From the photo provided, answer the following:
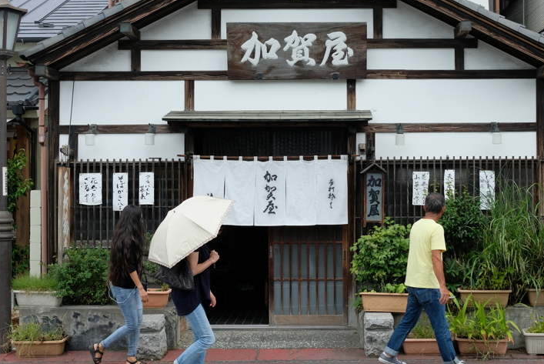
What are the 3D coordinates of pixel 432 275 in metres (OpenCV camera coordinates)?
(1.80, 1.04, 6.42)

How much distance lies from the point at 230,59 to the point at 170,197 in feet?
7.35

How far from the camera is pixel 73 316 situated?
26.7 ft

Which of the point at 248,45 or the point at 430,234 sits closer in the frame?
the point at 430,234

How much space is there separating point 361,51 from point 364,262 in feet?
10.3

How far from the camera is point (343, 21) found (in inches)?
346

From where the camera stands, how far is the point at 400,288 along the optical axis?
7678mm

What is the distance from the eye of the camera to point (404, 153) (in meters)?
8.68

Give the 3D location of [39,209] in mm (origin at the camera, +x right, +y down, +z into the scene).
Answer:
(-3546, 425, 9309)

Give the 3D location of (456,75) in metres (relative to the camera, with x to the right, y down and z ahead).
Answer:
(2.78, -1.61, 8.61)

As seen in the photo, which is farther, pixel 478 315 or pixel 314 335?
pixel 314 335

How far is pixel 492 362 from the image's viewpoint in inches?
275

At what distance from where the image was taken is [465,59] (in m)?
8.63

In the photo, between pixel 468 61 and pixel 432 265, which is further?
pixel 468 61

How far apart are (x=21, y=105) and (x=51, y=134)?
1.97 metres

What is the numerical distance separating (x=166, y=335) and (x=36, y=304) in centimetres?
183

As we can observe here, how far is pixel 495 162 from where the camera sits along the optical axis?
847 cm

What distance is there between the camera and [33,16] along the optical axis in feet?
45.1

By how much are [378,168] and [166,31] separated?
381 cm

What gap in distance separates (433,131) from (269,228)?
289 cm

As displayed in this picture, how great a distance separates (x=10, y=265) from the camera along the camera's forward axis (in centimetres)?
836
